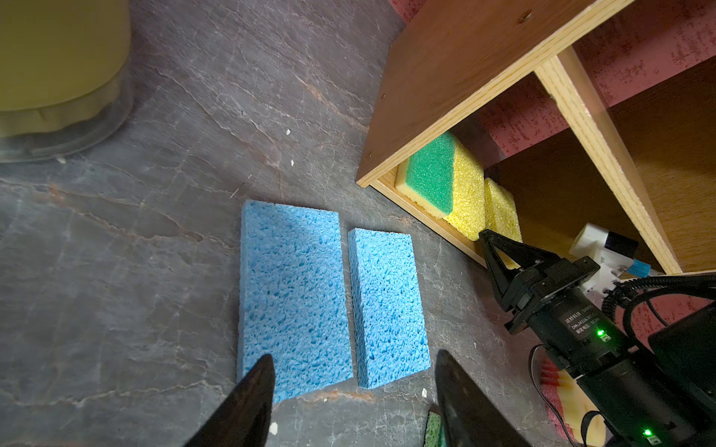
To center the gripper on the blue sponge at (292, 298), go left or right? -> left
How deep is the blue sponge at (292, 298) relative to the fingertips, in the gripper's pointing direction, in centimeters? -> 7.2 cm
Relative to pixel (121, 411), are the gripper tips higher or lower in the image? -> higher
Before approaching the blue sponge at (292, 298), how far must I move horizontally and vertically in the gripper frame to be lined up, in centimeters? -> 4.1 cm to the left and 3.4 cm down
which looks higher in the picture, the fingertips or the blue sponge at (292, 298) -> the blue sponge at (292, 298)
